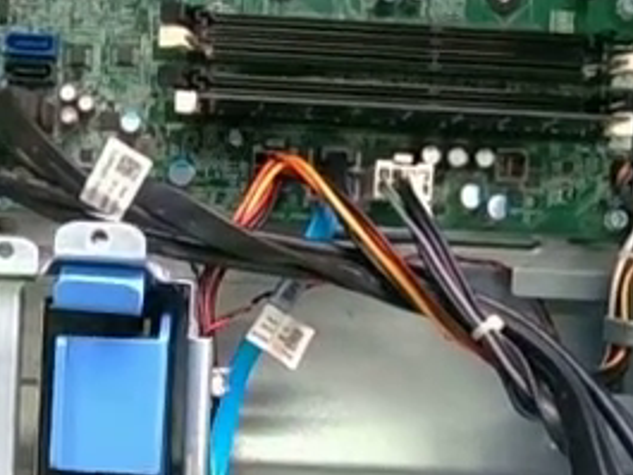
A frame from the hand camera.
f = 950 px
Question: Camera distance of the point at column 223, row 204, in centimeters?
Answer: ~31.7 centimeters.

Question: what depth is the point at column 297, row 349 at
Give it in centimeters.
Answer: ~27.6 centimeters.

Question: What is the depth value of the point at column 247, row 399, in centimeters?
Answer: ~33.4 centimeters.

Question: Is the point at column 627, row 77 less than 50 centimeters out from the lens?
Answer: Yes.

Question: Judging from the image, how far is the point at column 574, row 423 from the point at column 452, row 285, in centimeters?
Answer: ~5.0 centimeters.

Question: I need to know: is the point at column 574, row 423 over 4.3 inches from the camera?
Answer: Yes.

